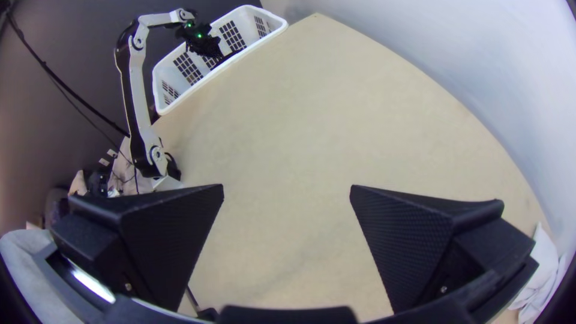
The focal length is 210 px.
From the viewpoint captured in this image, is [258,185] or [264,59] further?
[264,59]

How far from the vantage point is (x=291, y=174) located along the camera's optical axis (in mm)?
401

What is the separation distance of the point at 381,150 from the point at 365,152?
3.5cm

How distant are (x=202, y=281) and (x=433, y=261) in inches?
17.76

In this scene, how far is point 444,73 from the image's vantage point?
476 millimetres

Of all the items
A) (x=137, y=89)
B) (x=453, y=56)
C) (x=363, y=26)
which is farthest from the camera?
(x=363, y=26)

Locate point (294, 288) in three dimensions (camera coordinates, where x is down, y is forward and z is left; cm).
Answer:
(26.8, 29.3, -1.1)

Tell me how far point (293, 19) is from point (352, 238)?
1.179m

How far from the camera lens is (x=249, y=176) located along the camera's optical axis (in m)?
0.422

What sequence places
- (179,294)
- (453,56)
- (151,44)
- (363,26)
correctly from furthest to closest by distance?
(151,44) > (363,26) > (453,56) > (179,294)

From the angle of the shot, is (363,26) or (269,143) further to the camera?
(363,26)

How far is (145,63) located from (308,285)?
1.623 metres

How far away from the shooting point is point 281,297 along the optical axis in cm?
28.9

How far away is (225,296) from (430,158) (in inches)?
19.44

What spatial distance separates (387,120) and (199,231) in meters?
0.415

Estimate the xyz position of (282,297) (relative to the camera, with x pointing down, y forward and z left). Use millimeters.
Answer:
(288, 289, 11)

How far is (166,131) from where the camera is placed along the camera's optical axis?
22.09 inches

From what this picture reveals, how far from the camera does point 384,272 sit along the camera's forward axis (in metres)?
0.068

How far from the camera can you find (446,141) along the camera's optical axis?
0.342m

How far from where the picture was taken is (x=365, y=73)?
1.557ft

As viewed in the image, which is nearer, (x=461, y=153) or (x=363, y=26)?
(x=461, y=153)

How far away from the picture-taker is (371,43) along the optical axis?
0.522 m

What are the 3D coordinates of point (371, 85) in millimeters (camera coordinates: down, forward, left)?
(-124, 454, -197)
